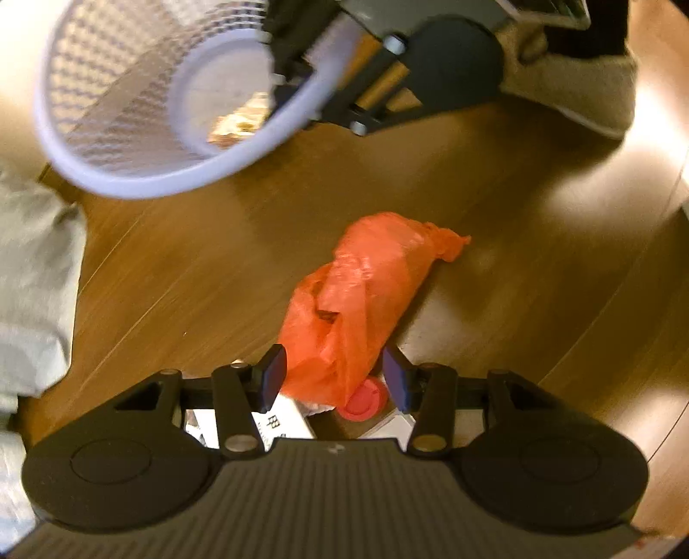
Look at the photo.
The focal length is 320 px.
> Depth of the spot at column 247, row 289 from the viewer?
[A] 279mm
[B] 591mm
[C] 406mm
[A] 279mm
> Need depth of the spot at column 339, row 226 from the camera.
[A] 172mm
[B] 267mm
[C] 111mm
[B] 267mm
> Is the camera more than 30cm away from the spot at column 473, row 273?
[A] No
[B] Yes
[A] No
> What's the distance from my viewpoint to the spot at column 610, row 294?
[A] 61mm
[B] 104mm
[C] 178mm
[C] 178mm
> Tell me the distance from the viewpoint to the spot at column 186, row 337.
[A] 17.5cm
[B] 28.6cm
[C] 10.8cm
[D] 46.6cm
[B] 28.6cm
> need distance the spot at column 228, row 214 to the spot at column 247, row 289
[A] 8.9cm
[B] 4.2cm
[A] 8.9cm
